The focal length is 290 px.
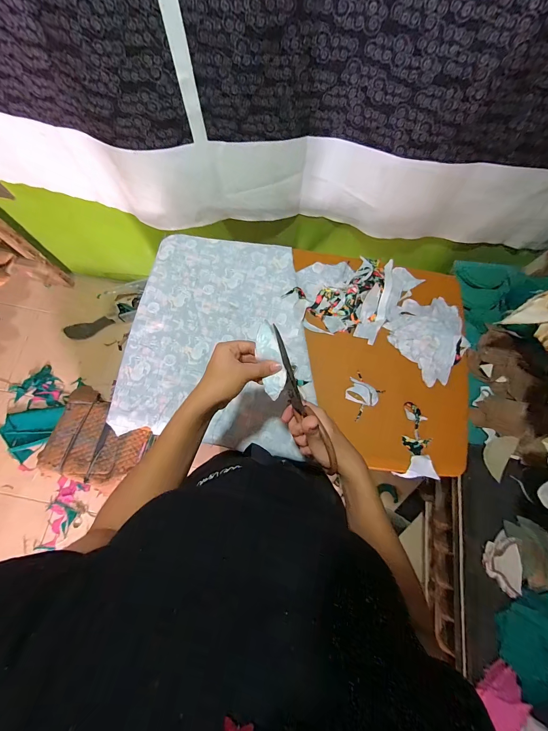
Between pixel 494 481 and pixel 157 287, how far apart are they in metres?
0.91

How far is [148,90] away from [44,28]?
0.16 meters

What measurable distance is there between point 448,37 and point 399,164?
23.5 centimetres

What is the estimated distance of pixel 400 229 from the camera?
2.677 feet

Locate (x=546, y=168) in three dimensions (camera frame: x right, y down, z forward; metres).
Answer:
(0.576, -0.418, 0.619)

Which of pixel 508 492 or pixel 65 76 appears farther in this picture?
pixel 508 492

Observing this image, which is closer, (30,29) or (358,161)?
(30,29)

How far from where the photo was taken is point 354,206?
2.593 feet

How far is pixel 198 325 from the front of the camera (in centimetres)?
65.9

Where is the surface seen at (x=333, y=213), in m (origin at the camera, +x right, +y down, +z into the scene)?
(0.167, -0.432, 0.827)

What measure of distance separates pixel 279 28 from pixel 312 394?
0.62m

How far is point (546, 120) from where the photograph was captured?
21.06 inches

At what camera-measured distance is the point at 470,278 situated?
81.8 cm

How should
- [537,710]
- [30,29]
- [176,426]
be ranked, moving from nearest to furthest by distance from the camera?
[176,426], [30,29], [537,710]

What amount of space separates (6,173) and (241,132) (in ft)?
2.66

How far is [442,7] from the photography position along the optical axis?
0.42 m

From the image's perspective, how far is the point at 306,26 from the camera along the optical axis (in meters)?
0.46

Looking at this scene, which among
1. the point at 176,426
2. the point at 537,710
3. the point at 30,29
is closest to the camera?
the point at 176,426

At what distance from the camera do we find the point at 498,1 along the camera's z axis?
401mm

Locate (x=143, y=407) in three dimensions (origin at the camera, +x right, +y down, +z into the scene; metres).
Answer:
(-0.271, 0.085, 0.605)

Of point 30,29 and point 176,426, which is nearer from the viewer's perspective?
point 176,426

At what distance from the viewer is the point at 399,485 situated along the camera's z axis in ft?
4.11

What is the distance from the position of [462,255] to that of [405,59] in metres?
0.61
